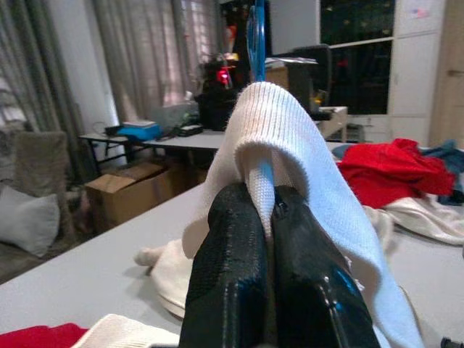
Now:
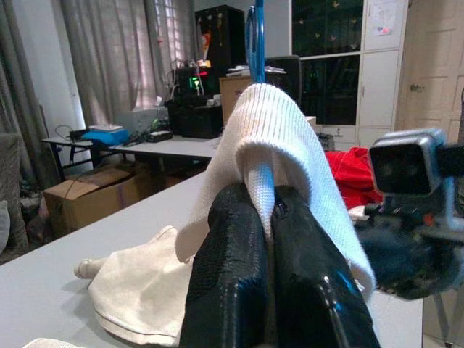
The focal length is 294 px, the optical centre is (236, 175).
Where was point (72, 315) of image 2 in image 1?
[136, 298]
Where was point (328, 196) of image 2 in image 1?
on the gripper
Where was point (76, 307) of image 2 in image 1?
[139, 291]
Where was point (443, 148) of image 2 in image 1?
out of view
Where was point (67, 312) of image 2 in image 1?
[131, 295]
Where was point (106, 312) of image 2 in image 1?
[169, 296]
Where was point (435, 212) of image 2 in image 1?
out of view
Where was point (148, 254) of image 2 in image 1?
hidden
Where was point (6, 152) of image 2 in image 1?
[54, 149]
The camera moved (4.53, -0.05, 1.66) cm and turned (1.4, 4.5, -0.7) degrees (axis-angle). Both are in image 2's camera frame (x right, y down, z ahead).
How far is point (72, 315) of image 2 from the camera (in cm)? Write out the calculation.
Same point in image 1: (136, 298)
Lens distortion: small
Corrected for the turn = (136, 298) rotated by (-1.4, -4.5, 0.7) degrees = (107, 309)
Shift in x = 107 − 72 = 35 px
Pixels from centre = 107 − 236 = -129 px
Depth = (focal length × move right − pixels from centre × move ahead) ÷ shift = (294 × 4.53 − (-129) × 1.66) ÷ 35 = (1331.82 − (-214.14)) ÷ 35 = 1545.96 ÷ 35 = 44.2 cm
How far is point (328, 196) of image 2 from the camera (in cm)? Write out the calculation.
Same point in image 1: it moves with the camera, so can't triangulate
Depth by eye ≈ 9.6 cm
